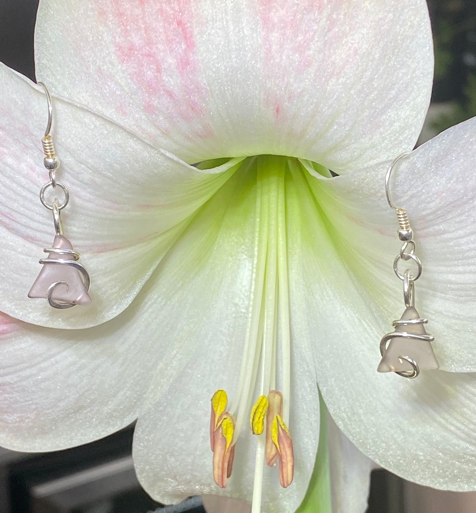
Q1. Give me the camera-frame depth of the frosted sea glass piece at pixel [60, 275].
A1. 16.0 centimetres

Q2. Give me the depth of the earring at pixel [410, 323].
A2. 15.7 centimetres

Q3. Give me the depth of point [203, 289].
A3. 19.7 centimetres

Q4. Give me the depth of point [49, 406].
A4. 18.3 centimetres

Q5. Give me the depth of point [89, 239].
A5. 16.8 centimetres

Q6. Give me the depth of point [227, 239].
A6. 20.3 centimetres

